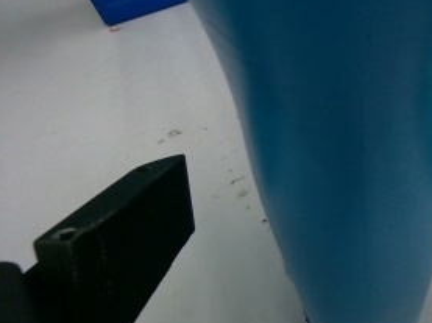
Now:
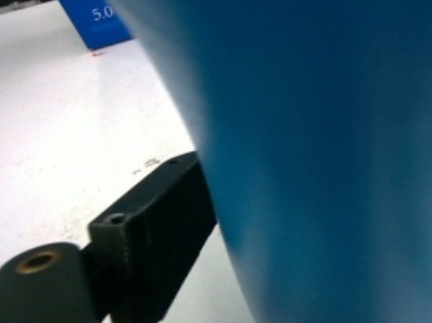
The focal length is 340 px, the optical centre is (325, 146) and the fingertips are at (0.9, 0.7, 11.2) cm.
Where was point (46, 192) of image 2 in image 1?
[81, 159]
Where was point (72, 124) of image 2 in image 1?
[97, 97]
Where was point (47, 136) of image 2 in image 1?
[75, 109]
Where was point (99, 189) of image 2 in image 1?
[128, 157]
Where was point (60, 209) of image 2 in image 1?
[96, 174]
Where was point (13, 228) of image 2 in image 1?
[56, 191]
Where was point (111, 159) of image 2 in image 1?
[136, 131]
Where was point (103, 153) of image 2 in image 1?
[129, 125]
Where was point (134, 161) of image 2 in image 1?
[158, 132]
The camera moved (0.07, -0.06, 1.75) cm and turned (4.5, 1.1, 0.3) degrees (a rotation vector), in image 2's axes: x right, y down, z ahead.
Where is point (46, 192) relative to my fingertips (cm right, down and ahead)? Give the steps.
Match in image 1: (81, 159)
Lens distortion: small
With the camera's turn undone = (81, 159) rotated by (-4.5, -1.1, -0.3) degrees = (70, 188)
Shift in x = 70 - 46 = 24 px
Pixels from centre = 70 - 325 = -255 px
Depth = (focal length * move right - pixels from centre * move ahead) / shift = (340 * 0.07 - (-255) * 1.75) / 24 = (23.8 - (-446.25)) / 24 = 470.05 / 24 = 19.6 cm
Right of the camera: about -16.3 cm
Down from the camera: about 2.7 cm
Offset = (right, down, depth) - fingertips = (-16.3, 2.7, 19.6) - (0.9, 0.7, 11.2) = (-17.2, 2.0, 8.4) cm
Would the fingertips close on that exact spot? no
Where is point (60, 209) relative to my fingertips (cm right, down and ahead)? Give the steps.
Match in image 1: (96, 174)
Lens distortion: small
With the camera's turn undone = (96, 174) rotated by (-4.5, -1.1, -0.3) degrees = (84, 203)
Shift in x = 84 - 60 = 24 px
Pixels from centre = 84 - 325 = -241 px
Depth = (focal length * move right - pixels from centre * move ahead) / shift = (340 * 0.07 - (-241) * 1.75) / 24 = (23.8 - (-421.75)) / 24 = 445.55 / 24 = 18.6 cm
Right of the camera: about -14.7 cm
Down from the camera: about 3.5 cm
Offset = (right, down, depth) - fingertips = (-14.7, 3.5, 18.6) - (0.9, 0.7, 11.2) = (-15.6, 2.8, 7.4) cm
Would the fingertips close on that exact spot? no
